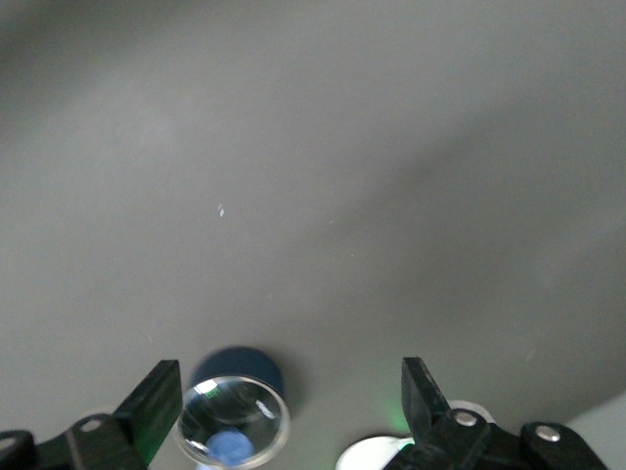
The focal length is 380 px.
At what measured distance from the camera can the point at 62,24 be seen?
465 mm

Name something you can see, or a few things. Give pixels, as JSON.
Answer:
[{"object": "glass lid", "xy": [233, 416]}, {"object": "table", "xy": [289, 401]}]

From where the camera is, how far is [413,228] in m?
0.60

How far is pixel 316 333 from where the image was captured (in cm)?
63.7

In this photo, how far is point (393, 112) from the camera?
1.791ft

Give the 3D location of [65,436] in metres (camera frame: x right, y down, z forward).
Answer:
(-0.068, 0.053, 0.101)

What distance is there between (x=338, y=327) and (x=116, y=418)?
544mm

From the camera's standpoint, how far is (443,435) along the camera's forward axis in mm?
99

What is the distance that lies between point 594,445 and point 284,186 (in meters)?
0.85

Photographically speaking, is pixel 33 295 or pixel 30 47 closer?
pixel 30 47

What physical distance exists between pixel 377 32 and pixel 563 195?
400mm

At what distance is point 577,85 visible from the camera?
22.30 inches

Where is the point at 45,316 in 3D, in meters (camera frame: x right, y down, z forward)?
(-0.412, 0.118, 0.571)

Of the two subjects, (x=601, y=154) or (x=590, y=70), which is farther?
(x=601, y=154)

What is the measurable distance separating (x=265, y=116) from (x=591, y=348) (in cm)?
73.4

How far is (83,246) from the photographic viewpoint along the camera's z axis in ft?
1.80

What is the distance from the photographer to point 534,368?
2.353 feet

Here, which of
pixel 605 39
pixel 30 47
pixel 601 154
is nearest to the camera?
pixel 30 47
